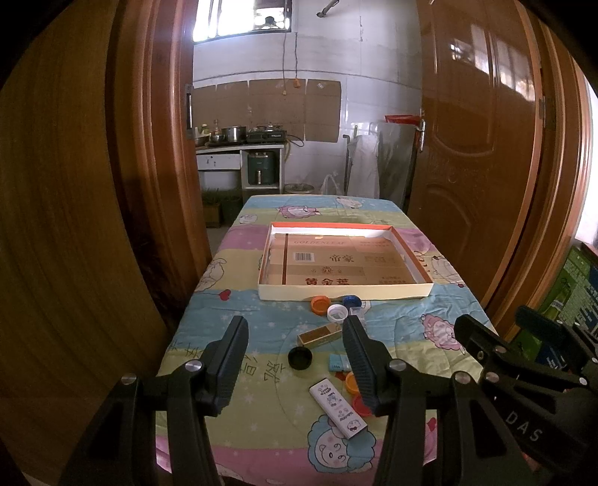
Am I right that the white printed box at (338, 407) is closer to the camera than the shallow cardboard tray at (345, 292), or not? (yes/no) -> yes
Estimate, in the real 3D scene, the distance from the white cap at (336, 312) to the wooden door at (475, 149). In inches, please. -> 31.8 inches
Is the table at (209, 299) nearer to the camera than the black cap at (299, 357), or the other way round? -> the black cap
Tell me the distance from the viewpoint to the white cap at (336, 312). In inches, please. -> 13.0 inches
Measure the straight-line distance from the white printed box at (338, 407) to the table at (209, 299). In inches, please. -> 10.1 inches
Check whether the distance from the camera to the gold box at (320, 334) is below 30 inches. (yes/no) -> yes
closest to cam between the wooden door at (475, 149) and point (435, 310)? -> point (435, 310)
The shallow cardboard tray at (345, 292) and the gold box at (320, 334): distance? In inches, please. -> 3.6 inches
